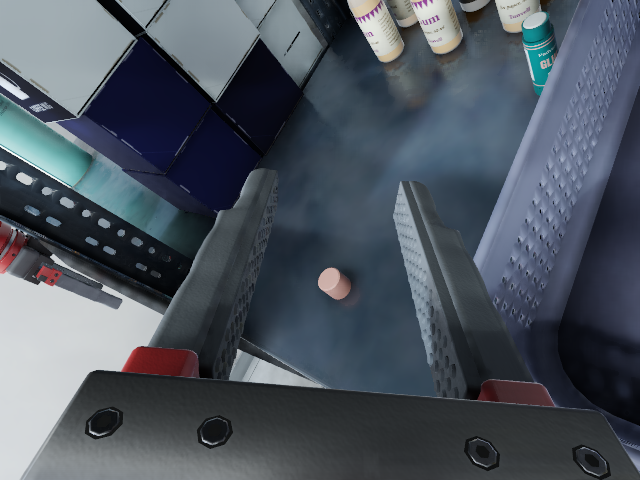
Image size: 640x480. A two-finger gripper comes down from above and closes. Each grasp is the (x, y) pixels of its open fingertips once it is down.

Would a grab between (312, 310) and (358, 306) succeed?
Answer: No

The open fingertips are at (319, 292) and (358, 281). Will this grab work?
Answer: Yes

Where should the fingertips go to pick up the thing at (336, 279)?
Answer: [[322, 306], [353, 266]]

